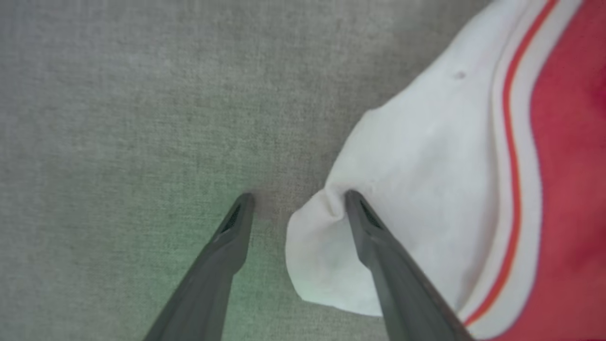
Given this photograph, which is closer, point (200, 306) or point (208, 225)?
point (200, 306)

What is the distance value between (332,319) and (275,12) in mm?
149

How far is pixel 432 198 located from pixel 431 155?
0.019 meters

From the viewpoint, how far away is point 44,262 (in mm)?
105

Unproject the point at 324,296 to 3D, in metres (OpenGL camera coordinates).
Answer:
(0.010, -0.061, -0.108)

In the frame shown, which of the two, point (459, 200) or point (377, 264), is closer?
point (377, 264)

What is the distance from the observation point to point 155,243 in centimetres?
10.8

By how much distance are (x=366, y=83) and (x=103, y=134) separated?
0.397 ft

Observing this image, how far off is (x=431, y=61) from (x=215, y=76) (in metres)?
0.101

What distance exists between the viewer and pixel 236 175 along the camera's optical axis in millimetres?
106

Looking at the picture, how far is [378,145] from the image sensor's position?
0.321ft

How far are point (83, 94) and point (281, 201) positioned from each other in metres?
0.099

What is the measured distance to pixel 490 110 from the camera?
0.314 feet

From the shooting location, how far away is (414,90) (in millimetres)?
96

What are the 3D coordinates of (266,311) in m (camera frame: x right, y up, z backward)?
(-0.017, -0.072, -0.114)

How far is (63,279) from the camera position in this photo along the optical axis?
0.351 feet

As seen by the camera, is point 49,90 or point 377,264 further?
point 49,90

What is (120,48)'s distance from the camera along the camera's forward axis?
0.316 ft

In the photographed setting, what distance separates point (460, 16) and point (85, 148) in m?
0.186

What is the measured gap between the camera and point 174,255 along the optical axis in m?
0.108

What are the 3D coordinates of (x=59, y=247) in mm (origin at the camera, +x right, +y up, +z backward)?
(-115, -39, -105)
